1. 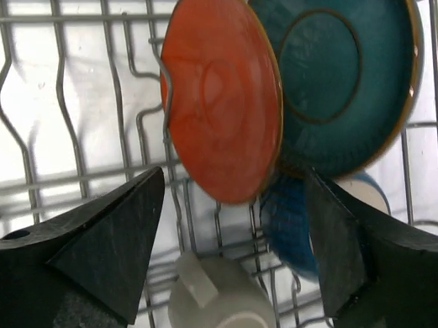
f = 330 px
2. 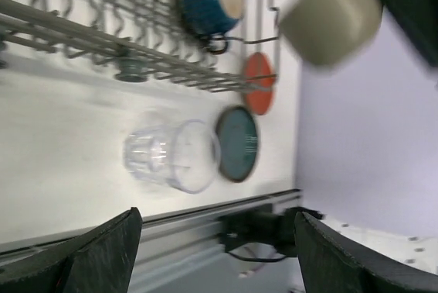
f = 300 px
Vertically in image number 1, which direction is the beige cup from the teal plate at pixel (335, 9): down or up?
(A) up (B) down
B
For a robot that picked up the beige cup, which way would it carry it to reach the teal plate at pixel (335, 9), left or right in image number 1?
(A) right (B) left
A
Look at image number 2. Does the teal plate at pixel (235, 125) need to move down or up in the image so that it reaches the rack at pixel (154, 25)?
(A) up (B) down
A
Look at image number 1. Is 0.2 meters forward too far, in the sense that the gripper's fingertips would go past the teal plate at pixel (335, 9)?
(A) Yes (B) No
A
